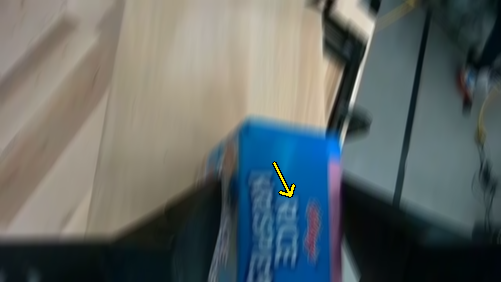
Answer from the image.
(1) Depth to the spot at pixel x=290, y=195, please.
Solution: about 8 cm
